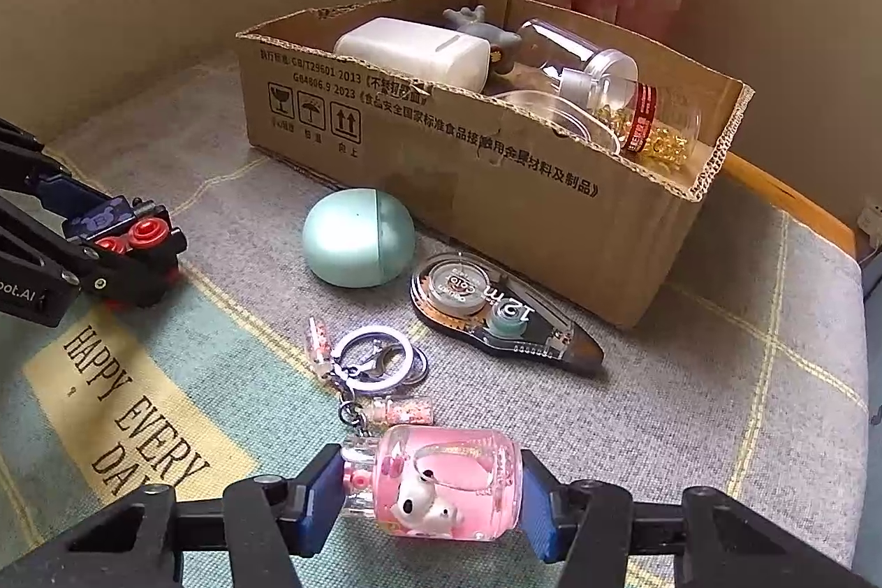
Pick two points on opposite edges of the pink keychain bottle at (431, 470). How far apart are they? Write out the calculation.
Real size ≈ 2.8 cm
Edge pixels: (428, 537), (434, 427)
Size in the image = √((434 − 428)² + (537 − 427)²) = 110 px
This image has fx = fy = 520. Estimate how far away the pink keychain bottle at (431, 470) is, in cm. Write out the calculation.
Distance = focal length × real size / size in the image = 520 × 2.8 / 110 = 13.2 cm
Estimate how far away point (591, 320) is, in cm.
22.2
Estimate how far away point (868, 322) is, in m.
0.78
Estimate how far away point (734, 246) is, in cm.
27.6
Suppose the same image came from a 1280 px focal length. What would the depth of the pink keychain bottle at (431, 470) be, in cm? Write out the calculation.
Distance = focal length × real size / size in the image = 1280 × 2.8 / 110 = 32.6 cm
